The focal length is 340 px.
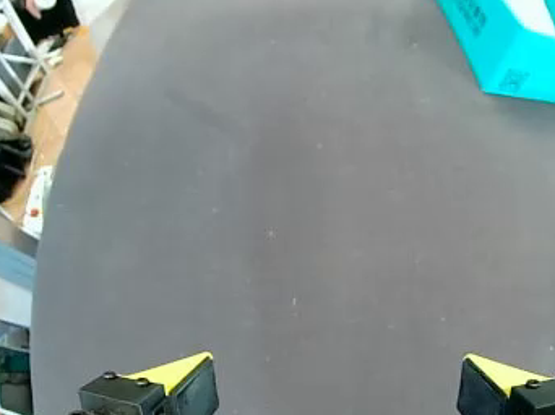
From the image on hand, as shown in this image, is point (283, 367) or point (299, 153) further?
point (299, 153)

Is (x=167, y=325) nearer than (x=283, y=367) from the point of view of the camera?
No

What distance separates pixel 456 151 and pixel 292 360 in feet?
1.049

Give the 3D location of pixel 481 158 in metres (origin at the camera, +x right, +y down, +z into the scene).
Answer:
(0.259, -0.070, 0.383)

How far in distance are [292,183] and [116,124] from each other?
28.5 cm

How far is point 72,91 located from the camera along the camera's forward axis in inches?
64.56

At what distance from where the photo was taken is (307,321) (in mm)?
321

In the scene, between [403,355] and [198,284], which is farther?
[198,284]

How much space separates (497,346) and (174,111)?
19.63 inches

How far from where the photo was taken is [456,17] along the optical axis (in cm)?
47.2

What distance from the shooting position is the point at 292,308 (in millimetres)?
328

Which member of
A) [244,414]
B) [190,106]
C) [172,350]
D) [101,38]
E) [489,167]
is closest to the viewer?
[244,414]

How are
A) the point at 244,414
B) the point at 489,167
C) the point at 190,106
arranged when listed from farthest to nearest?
the point at 190,106, the point at 489,167, the point at 244,414

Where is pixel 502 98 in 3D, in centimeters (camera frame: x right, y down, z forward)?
(33.7, -18.0, 42.7)

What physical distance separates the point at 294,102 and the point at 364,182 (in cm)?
14.6

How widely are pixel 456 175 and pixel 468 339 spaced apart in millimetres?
197

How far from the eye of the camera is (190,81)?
0.474m

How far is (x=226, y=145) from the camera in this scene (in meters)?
0.417

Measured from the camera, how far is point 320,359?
0.998ft

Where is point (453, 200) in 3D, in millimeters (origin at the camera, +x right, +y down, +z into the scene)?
(204, -11, 361)

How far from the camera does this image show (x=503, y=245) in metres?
0.332

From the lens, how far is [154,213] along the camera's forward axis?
387 millimetres

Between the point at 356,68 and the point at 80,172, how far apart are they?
418 mm
